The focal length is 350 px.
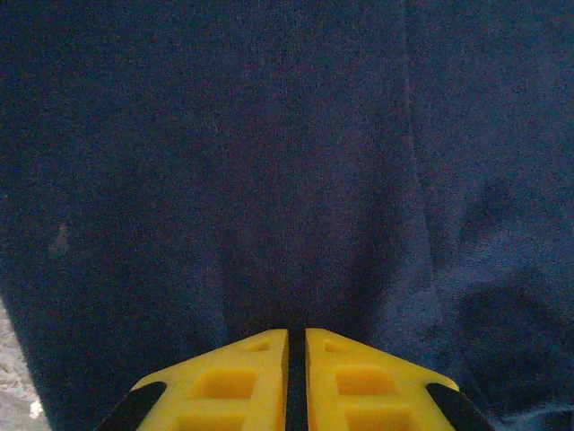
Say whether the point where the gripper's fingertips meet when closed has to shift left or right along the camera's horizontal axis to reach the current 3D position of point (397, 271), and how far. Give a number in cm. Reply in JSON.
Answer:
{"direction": "right", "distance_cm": 2.7}

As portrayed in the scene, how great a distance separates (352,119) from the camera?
8.6 cm

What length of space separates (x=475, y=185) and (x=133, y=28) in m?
0.093

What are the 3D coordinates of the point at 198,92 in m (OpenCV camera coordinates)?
(-0.021, -0.027, 0.078)

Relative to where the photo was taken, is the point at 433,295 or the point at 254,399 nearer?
the point at 254,399

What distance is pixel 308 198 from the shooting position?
0.286 ft

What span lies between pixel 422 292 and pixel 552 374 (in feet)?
0.179

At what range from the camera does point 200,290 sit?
0.278 feet

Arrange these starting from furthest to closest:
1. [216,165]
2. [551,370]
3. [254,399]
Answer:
[551,370] > [216,165] > [254,399]

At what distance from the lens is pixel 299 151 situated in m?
0.085

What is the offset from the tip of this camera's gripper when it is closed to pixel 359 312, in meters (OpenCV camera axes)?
(0.017, -0.009, 0.001)

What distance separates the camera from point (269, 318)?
0.296 feet

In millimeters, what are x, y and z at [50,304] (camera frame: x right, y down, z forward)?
(-55, 20, 79)

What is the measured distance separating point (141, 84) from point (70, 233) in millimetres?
36

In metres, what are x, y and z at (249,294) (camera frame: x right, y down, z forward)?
(-0.010, 0.019, 0.088)

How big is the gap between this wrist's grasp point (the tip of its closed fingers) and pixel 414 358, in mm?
36

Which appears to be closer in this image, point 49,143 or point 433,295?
point 49,143

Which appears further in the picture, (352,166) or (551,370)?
(551,370)

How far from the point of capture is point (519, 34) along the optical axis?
0.092 metres

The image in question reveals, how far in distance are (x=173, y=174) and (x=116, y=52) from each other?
2.7cm

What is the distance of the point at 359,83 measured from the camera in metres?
0.085

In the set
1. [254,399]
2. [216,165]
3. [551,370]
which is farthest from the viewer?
[551,370]

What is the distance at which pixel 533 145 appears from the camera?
0.100 meters

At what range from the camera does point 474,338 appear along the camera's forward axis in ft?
0.341

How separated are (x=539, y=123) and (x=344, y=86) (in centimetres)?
6.0

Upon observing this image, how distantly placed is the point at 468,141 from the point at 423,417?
71 mm

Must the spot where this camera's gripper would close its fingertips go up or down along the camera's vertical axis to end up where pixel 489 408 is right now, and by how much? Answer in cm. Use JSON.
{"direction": "down", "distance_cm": 2.5}
